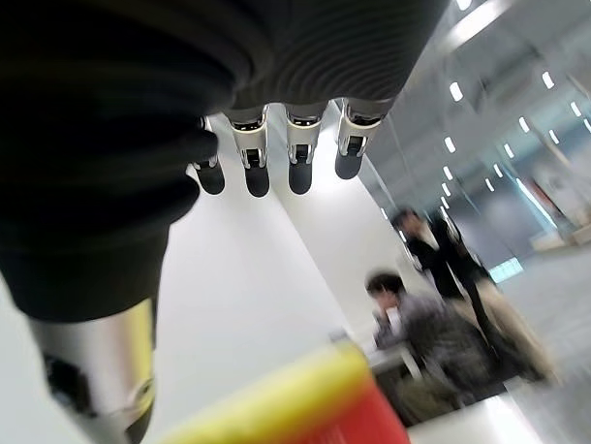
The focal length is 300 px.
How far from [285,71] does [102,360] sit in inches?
3.38

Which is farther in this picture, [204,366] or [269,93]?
[204,366]

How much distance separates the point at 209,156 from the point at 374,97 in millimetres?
60

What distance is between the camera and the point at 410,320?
174.5 centimetres

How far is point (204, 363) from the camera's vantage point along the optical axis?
3.641ft

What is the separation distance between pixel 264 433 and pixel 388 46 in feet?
0.47

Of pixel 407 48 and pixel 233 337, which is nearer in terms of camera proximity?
pixel 407 48

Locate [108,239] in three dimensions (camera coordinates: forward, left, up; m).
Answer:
(0.056, 0.036, -0.003)

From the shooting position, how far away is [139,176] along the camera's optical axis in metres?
0.06

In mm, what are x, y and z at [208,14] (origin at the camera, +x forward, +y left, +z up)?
(52, 15, 35)

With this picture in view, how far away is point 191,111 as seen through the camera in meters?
0.06

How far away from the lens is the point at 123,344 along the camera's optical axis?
0.07m

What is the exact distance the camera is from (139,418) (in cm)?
8.5

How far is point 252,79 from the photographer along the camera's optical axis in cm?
7.9

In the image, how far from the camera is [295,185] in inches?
8.34

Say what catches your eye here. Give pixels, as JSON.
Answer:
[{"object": "yellow lid", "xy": [275, 406]}]

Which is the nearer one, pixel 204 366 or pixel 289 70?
pixel 289 70
